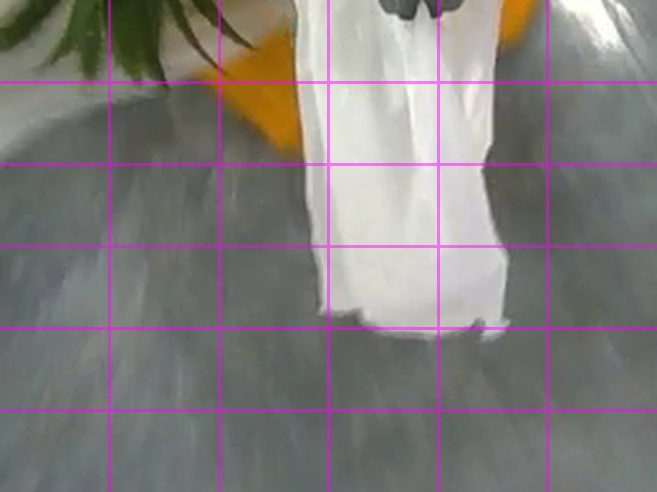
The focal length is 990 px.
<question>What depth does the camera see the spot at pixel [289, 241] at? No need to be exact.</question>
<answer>approx. 0.36 meters</answer>
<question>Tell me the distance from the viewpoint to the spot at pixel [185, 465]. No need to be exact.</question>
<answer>approx. 0.37 meters</answer>
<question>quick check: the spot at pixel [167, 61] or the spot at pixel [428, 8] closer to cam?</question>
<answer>the spot at pixel [428, 8]</answer>
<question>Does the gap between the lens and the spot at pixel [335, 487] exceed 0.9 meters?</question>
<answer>no</answer>
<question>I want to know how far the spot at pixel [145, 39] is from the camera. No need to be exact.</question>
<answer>approx. 0.35 meters</answer>
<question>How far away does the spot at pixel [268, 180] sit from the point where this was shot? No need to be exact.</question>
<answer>approx. 0.36 meters</answer>
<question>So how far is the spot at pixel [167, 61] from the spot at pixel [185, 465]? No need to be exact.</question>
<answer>approx. 0.14 meters</answer>
